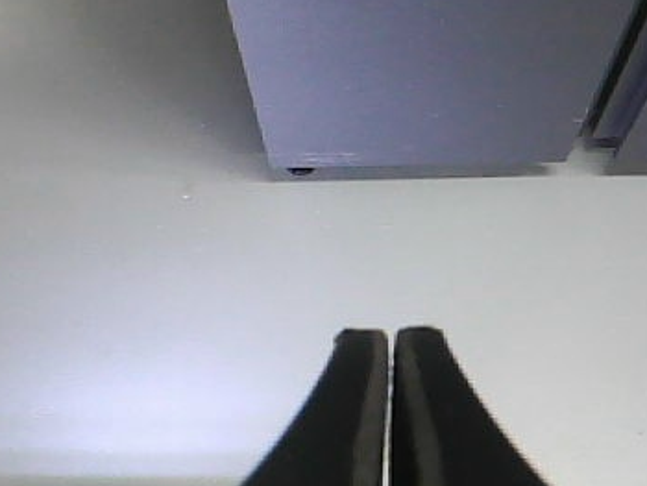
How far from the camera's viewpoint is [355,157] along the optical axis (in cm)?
108.8

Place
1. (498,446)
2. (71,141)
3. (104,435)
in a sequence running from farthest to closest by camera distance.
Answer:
(71,141), (104,435), (498,446)

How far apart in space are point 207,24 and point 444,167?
38.4cm

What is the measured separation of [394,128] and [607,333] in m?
0.345

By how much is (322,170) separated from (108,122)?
0.953ft

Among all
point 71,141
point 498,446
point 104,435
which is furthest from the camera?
point 71,141

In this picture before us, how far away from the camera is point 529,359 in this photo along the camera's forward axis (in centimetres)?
105.6

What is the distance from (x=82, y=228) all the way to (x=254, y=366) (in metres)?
0.285

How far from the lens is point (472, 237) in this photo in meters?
1.107

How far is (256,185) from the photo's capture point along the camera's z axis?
3.797ft

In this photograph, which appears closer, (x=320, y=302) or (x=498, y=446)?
(x=498, y=446)

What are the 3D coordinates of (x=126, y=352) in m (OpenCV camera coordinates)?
(-0.229, 0.126, 1.107)

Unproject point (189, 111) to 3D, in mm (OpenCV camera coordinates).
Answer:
(-175, -172, 1200)

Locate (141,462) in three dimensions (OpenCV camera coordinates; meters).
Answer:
(-0.200, 0.242, 1.059)

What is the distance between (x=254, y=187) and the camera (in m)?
1.156

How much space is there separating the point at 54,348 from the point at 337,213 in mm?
367

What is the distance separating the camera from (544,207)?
3.641 ft

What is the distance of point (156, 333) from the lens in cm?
111.0

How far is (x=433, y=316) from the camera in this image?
1082 millimetres

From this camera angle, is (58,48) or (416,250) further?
(58,48)

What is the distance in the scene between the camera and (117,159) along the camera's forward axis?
1.190 m

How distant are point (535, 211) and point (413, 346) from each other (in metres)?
1.017

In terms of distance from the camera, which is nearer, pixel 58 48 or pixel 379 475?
pixel 379 475
